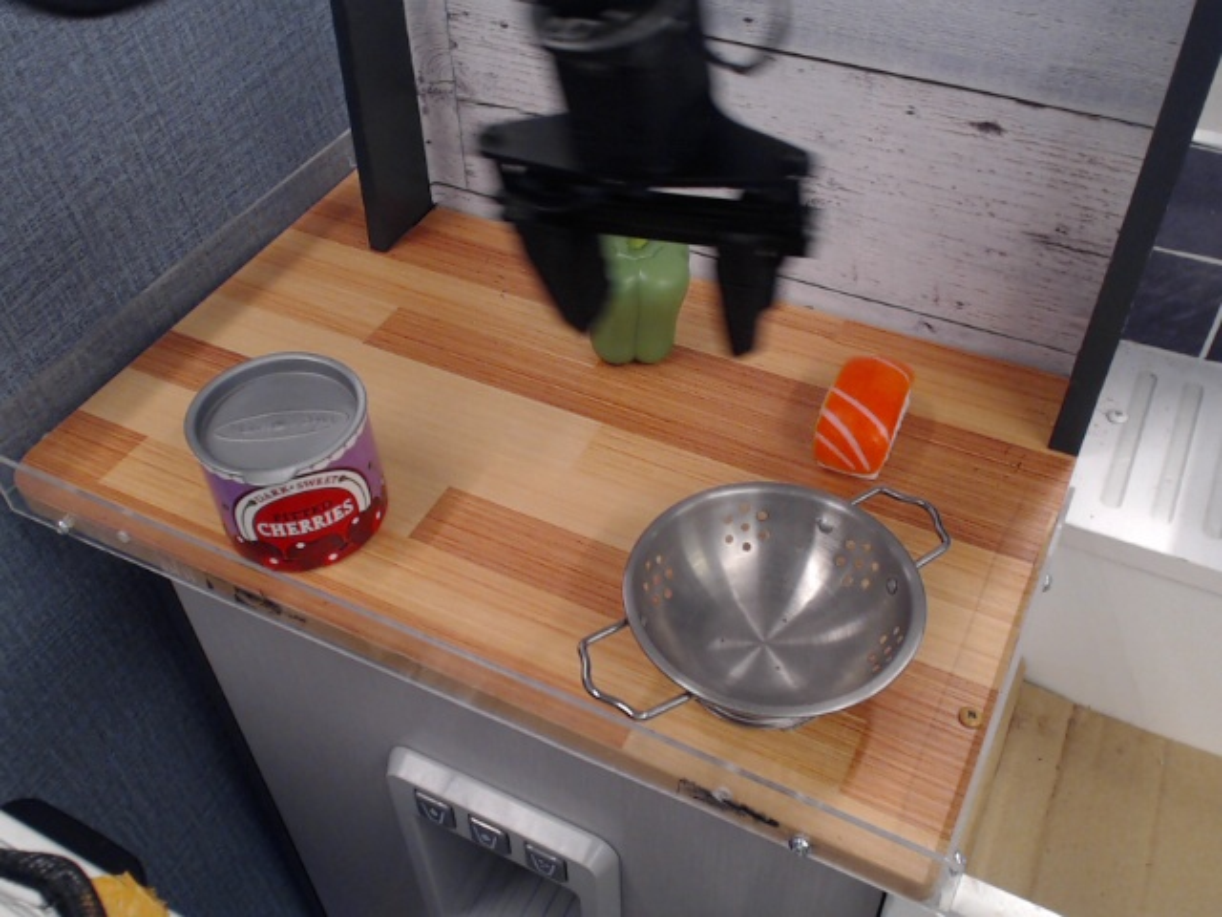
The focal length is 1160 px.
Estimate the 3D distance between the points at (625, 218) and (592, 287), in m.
0.046
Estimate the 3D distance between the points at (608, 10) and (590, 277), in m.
0.112
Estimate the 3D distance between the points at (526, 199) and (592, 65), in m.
0.059
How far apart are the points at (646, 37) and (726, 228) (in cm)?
6.0
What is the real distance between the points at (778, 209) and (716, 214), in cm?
1.7
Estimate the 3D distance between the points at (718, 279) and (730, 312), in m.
0.013
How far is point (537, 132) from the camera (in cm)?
34.5
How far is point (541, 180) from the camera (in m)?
0.349
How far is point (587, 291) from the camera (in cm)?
38.4
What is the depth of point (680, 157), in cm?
32.4
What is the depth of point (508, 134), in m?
0.347
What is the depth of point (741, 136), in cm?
32.5
